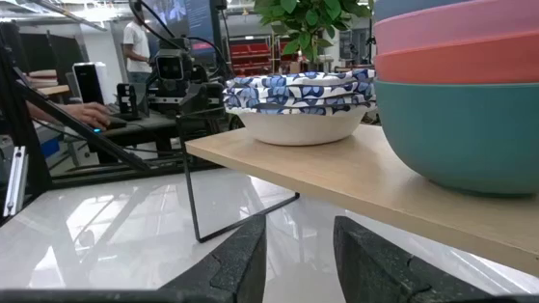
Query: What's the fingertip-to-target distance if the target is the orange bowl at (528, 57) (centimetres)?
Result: roughly 12.1 cm
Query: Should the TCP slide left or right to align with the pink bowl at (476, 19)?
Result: The pink bowl at (476, 19)? right.
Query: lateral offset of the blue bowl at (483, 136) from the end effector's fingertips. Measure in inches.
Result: It comes to 3.8 in right.
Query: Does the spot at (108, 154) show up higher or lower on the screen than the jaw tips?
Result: The spot at (108, 154) is higher in the photo.
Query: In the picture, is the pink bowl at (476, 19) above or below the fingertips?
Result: In the picture, the pink bowl at (476, 19) is above the fingertips.
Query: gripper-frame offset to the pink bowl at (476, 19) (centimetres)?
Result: Go 7.8 cm right, 7.2 cm up and 5.3 cm forward.
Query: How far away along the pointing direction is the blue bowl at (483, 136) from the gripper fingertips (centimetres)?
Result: 5.8 cm forward.
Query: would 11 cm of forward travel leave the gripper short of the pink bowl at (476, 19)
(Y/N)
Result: N
